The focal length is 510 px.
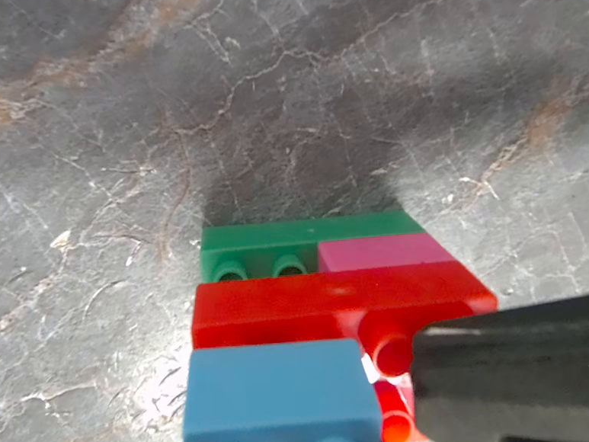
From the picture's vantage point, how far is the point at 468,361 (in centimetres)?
9.1

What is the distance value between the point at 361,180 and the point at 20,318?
11.1cm

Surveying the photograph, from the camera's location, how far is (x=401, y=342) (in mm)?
106

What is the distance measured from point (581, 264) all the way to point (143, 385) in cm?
15.1

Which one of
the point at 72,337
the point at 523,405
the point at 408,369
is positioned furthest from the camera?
the point at 72,337

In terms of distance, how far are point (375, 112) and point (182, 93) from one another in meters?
0.056

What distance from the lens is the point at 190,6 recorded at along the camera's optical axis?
0.446 feet

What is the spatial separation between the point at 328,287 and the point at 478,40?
0.086m

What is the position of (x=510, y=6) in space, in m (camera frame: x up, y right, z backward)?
(0.058, 0.062, -0.149)

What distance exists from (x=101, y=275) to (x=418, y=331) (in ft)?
0.316

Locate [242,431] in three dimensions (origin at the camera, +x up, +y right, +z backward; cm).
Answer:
(-3.1, -0.8, -8.1)

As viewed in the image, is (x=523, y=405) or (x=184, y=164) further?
(x=184, y=164)

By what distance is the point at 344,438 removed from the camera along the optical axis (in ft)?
0.273

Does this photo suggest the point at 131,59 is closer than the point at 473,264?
Yes

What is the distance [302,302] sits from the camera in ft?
0.359

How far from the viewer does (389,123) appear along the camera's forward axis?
153mm

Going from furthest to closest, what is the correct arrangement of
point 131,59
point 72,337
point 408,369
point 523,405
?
point 72,337 → point 131,59 → point 408,369 → point 523,405

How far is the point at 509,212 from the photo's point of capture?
0.168m

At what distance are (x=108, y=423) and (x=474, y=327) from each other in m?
0.128

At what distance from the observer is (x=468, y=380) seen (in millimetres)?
91

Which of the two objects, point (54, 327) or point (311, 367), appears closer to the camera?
point (311, 367)

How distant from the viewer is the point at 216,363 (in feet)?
0.306

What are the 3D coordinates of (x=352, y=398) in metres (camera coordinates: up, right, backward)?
(-0.028, 0.009, -0.087)
